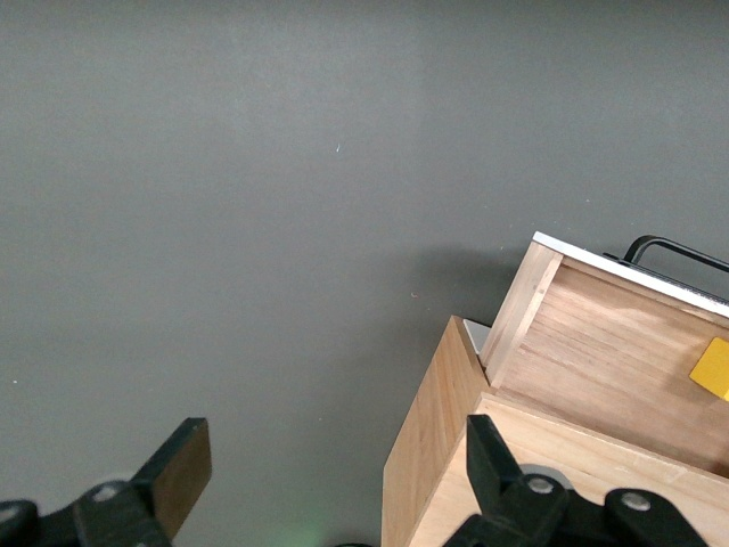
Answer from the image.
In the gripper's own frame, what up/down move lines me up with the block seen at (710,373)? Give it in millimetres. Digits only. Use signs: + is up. -51
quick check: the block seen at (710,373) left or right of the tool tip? right
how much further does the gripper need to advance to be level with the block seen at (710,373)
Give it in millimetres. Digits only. 254
